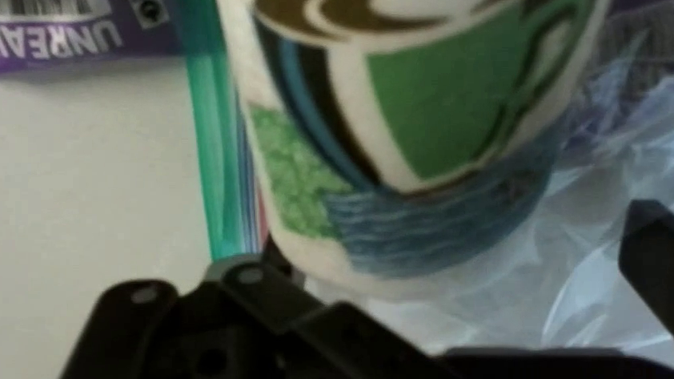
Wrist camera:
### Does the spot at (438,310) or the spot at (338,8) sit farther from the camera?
the spot at (438,310)

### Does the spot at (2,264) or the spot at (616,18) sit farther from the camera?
the spot at (2,264)

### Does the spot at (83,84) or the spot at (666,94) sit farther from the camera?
the spot at (83,84)

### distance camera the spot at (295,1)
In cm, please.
~7.6 centimetres

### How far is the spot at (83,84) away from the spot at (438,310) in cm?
~12.5 centimetres

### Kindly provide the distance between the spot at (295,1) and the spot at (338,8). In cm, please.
~0.6 centimetres

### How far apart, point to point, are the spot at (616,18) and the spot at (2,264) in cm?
~18.6 centimetres

